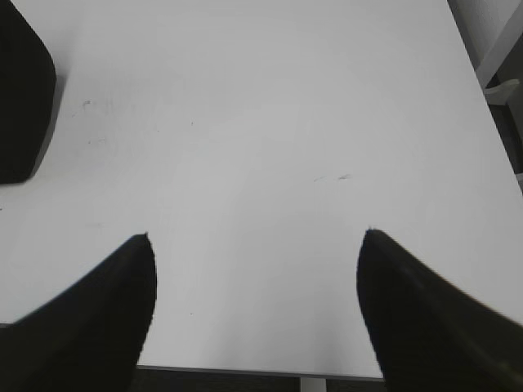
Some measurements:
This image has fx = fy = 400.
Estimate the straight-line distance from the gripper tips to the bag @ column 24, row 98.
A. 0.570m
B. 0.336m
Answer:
B
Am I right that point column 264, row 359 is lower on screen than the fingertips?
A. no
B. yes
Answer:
B
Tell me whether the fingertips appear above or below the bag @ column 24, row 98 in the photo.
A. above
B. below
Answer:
B
